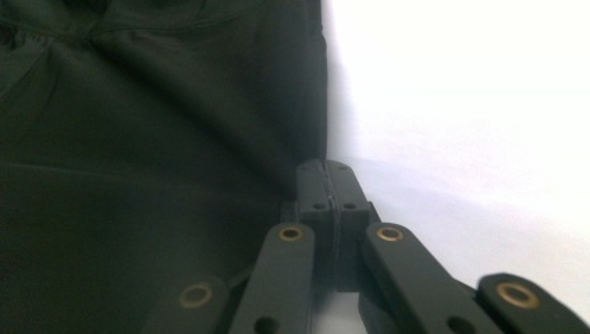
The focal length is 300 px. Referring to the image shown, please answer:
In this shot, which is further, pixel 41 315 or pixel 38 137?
pixel 38 137

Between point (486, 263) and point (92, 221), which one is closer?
point (486, 263)

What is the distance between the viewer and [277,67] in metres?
0.170

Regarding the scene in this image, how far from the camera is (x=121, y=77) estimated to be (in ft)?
0.627

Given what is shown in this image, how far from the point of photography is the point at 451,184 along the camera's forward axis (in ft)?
0.420

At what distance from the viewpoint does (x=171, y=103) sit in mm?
176

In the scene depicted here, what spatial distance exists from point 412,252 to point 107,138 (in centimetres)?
17.6

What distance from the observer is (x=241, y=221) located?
5.08 inches

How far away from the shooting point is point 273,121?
0.158 metres

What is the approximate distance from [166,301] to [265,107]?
123 millimetres

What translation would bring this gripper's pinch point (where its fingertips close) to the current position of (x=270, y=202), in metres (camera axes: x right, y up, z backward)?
(-0.019, -0.009, -0.019)

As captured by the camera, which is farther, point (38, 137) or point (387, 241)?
point (38, 137)

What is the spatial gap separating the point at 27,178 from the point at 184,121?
95 mm

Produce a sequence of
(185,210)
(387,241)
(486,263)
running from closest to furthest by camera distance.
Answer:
(387,241)
(486,263)
(185,210)

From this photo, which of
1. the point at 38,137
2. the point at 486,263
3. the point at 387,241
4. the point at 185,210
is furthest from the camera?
the point at 38,137

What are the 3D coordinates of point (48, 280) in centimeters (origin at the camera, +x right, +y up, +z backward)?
(-10.8, -5.0, -13.1)

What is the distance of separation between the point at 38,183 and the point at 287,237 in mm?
171

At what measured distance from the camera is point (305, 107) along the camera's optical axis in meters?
0.153

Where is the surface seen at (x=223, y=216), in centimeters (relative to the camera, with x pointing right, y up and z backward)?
(-3.1, -2.2, -13.4)

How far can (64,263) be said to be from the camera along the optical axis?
136mm

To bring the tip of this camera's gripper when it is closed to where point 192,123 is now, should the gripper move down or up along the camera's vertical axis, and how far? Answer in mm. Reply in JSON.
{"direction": "up", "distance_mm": 31}

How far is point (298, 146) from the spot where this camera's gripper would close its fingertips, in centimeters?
3.6

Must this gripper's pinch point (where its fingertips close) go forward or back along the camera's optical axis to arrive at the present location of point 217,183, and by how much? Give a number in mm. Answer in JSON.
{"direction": "forward", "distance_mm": 36}

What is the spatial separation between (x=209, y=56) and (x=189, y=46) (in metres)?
0.018

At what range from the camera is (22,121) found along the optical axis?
0.621ft

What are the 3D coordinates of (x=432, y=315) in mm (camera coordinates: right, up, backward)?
(21, -23, -47)

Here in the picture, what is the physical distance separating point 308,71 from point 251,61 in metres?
0.036
